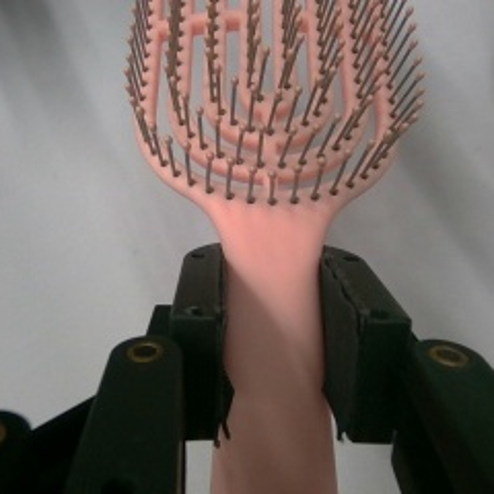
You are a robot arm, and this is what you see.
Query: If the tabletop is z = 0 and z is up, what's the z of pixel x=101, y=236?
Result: About 0.000m
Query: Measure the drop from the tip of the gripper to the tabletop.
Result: About 0.069m
